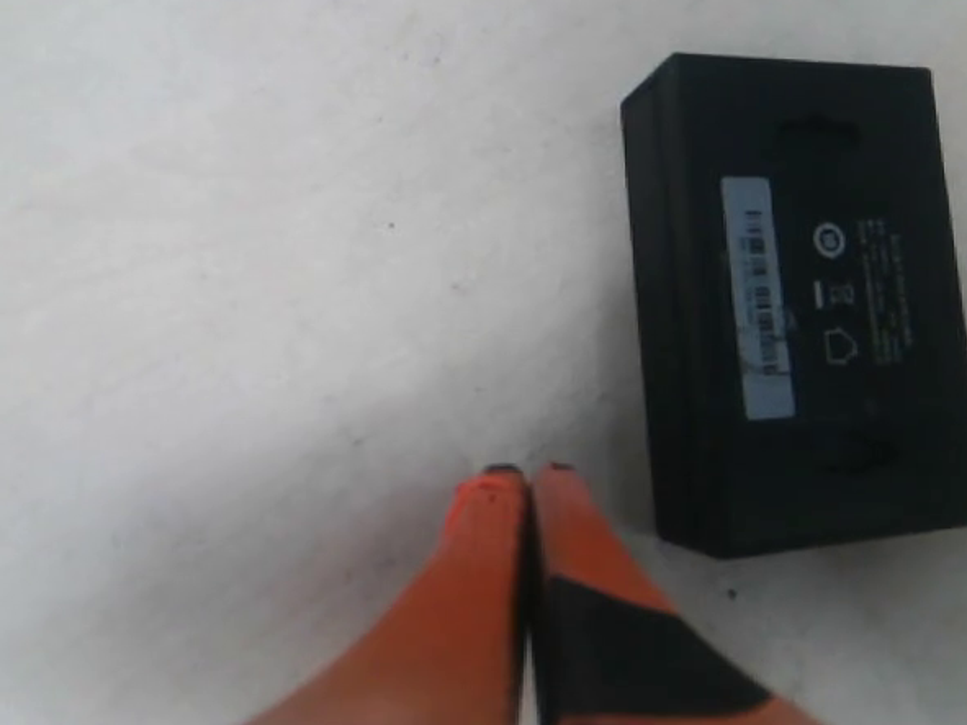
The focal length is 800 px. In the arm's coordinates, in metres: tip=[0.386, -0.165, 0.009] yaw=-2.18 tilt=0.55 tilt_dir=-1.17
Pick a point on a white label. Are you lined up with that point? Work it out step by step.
White label: at (769, 398)
Going straight down, the gripper lands at: (493, 504)
Offset right in the image ≈ 0.038 m
Offset up in the image ≈ 0.018 m
Image right, in the arm's axes = (cos(yaw), sin(yaw)) = (cos(-2.18), sin(-2.18)) = (-0.572, -0.820)
Image up, in the arm's axes = (-sin(yaw), cos(yaw)) = (0.820, -0.572)
Move = offset right × image right + offset up × image up = 0.038 × (-0.572, -0.820) + 0.018 × (0.820, -0.572) = (-0.007, -0.041) m
Goal = tip + move = (0.386, -0.165) + (-0.007, -0.041) = (0.379, -0.206) m
Length of the move = √((-0.007)² + (-0.041)²) = 0.042 m
Lined up (within 0.02 m)? 0.042 ≥ 0.02, so no
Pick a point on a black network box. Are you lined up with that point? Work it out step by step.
Black network box: at (812, 418)
Going straight down, the gripper lands at: (493, 504)
Offset right in the image ≈ 0.047 m
Offset up in the image ≈ 0.015 m
Image right, in the arm's axes = (cos(yaw), sin(yaw)) = (cos(-2.18), sin(-2.18)) = (-0.572, -0.820)
Image up, in the arm's axes = (-sin(yaw), cos(yaw)) = (0.820, -0.572)
Move = offset right × image right + offset up × image up = 0.047 × (-0.572, -0.820) + 0.015 × (0.820, -0.572) = (-0.015, -0.047) m
Goal = tip + move = (0.386, -0.165) + (-0.015, -0.047) = (0.371, -0.212) m
Length of the move = √((-0.015)² + (-0.047)²) = 0.049 m
Lined up (within 0.02 m)? 0.049 ≥ 0.02, so no
